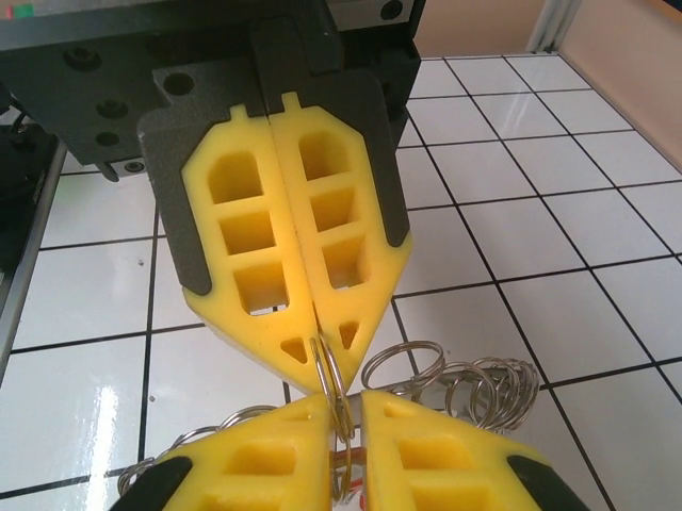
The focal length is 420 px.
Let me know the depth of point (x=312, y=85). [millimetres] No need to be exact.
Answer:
91 millimeters.
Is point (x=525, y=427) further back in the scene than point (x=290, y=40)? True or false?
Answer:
True.
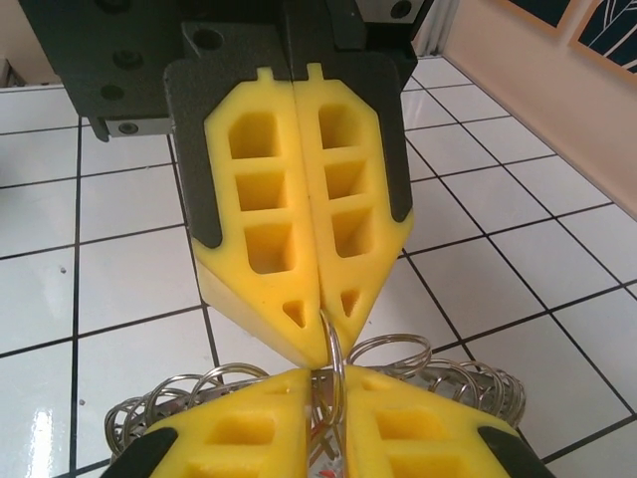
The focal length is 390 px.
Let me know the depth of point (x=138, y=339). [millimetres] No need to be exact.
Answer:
310 millimeters.
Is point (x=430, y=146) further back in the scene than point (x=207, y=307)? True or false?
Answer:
True.
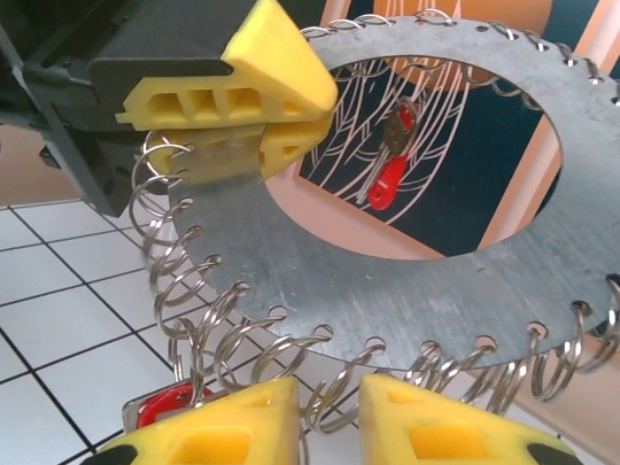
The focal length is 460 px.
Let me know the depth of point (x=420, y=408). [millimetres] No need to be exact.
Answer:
74 millimeters.
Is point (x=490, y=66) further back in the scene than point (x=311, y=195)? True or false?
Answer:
False.
